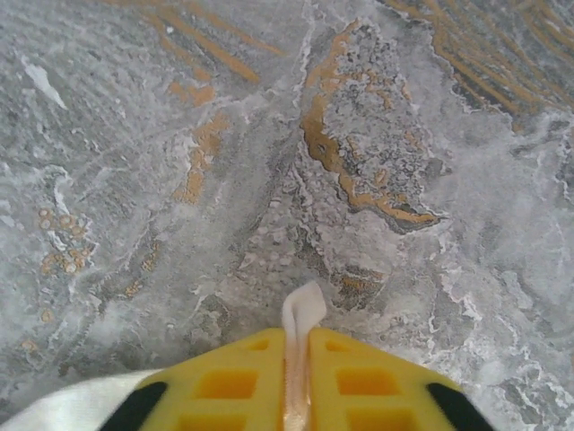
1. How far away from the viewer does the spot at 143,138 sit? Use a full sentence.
The spot at 143,138 lies at roughly 8.4 cm from the camera.
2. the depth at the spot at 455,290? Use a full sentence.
Seen from the camera, the spot at 455,290 lies at a depth of 9.4 cm.
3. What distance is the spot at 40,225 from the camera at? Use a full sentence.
The spot at 40,225 has a depth from the camera of 8.6 cm.
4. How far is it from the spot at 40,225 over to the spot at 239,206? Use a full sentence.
The distance separating the spot at 40,225 and the spot at 239,206 is roughly 4.9 cm.
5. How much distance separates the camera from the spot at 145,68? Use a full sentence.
The image puts the spot at 145,68 at a depth of 8.2 cm.
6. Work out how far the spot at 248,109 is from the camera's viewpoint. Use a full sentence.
By my estimate, the spot at 248,109 is 8.5 cm from the camera.
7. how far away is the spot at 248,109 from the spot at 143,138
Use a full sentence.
Going straight from the spot at 143,138 to the spot at 248,109 covers 2.6 cm.
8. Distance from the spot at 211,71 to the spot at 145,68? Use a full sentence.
A string stretched from the spot at 145,68 to the spot at 211,71 would measure 1.5 cm.
